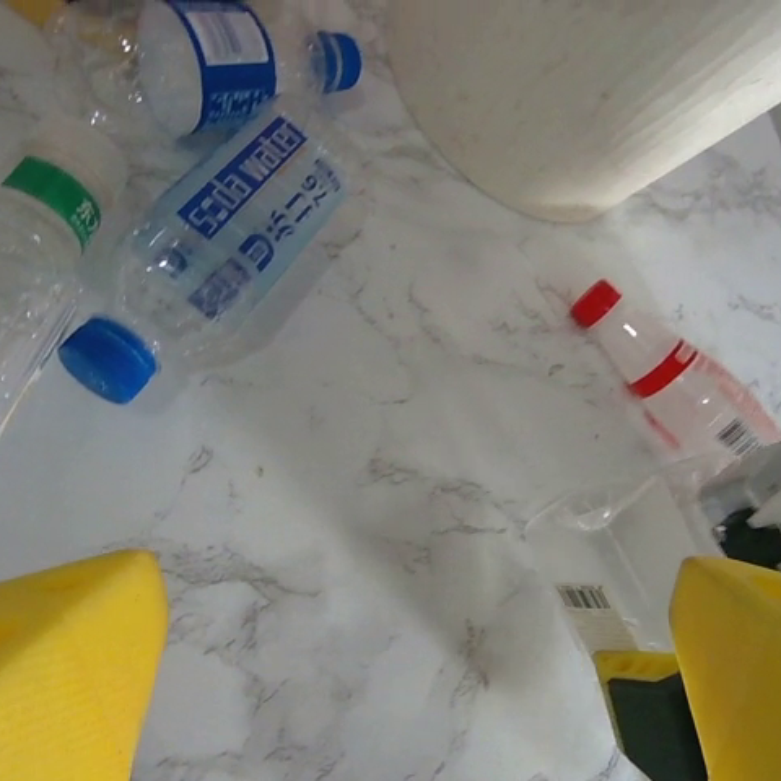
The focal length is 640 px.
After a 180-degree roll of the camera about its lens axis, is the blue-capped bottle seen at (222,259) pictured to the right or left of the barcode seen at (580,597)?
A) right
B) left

A)

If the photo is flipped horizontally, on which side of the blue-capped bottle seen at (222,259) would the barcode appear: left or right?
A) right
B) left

B)

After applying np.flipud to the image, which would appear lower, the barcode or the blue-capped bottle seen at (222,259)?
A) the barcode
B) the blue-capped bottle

B)

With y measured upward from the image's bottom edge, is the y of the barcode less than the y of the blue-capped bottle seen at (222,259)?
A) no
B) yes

B)

